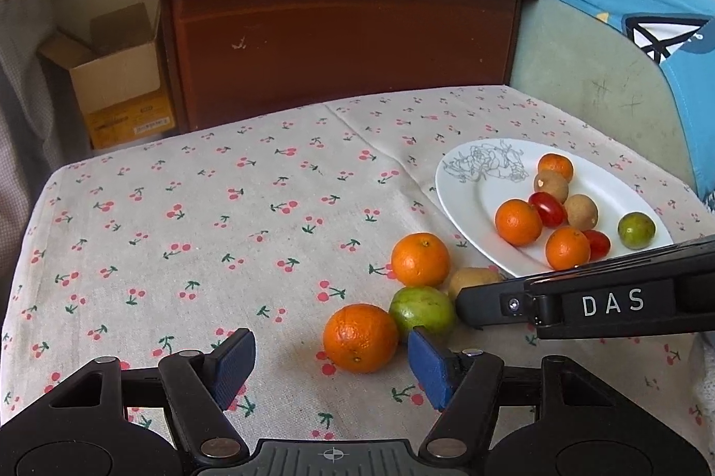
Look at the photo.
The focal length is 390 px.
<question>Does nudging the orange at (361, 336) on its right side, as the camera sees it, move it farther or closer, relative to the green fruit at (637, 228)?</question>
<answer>farther</answer>
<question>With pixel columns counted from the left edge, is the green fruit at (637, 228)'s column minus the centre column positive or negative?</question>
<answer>positive</answer>
